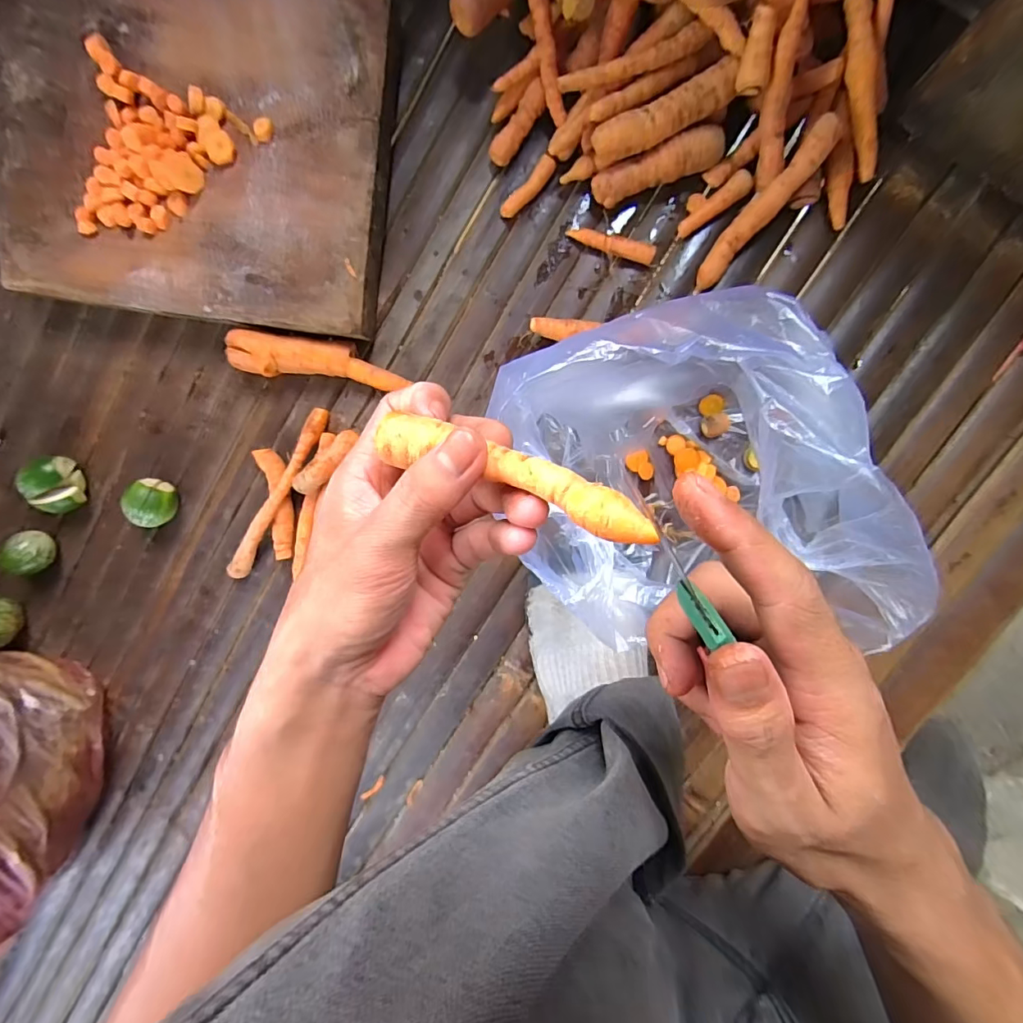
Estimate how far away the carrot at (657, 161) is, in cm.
34.9
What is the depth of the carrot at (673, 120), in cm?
32.4
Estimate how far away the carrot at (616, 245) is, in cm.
36.8
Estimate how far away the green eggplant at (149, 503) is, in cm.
40.9
